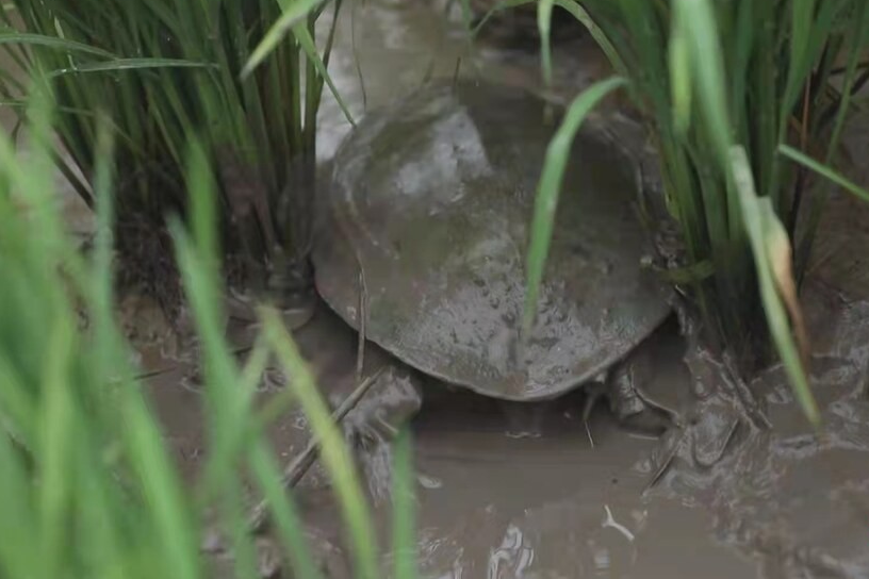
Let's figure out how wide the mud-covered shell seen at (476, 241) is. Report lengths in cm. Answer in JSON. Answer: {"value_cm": 17}
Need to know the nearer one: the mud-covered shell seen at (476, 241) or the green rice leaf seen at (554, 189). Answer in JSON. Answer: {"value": "green rice leaf"}
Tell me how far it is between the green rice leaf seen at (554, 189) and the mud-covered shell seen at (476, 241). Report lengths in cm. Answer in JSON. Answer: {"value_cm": 26}
